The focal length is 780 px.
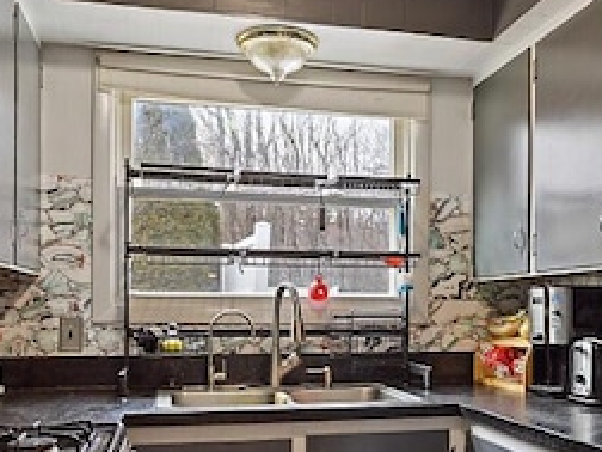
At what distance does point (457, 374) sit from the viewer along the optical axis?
3.04 m

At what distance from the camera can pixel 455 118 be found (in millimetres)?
3210

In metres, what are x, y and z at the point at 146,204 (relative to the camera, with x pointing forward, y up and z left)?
(3.00, 0.07, 0.57)

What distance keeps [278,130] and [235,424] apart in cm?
130

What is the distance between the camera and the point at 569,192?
2.36 metres

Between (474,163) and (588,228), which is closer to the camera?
(588,228)

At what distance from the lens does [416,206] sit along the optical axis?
123 inches

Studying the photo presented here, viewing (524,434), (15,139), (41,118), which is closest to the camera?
(524,434)

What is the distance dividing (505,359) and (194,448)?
1204mm

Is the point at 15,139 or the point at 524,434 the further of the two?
the point at 15,139

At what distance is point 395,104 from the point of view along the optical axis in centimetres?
316

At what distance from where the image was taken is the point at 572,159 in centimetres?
236

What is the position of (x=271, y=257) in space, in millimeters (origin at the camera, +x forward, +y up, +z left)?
(3004, -126, 108)

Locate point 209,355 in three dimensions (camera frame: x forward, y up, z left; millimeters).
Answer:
(2835, -474, 329)

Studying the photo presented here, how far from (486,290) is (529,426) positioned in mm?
1275

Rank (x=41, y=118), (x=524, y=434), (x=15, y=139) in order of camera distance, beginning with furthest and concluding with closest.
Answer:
(x=41, y=118)
(x=15, y=139)
(x=524, y=434)

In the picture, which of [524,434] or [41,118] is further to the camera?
[41,118]

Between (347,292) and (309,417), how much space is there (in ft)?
2.78

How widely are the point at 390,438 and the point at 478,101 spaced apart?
147 centimetres

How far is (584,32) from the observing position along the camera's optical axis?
2.34 m

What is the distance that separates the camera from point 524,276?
8.72 feet

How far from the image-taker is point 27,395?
2.63m

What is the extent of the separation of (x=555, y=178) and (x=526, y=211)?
216 mm
